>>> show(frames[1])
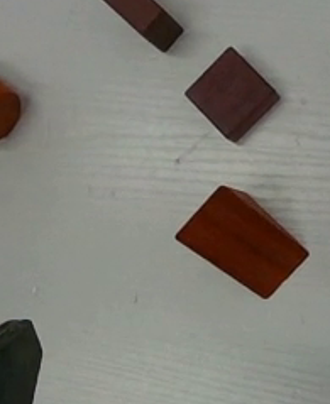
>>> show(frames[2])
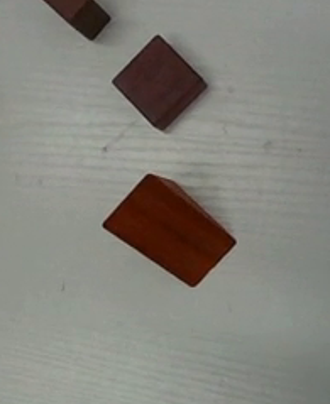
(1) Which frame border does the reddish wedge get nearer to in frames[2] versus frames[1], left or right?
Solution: Left.
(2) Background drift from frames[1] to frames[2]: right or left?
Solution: Left.
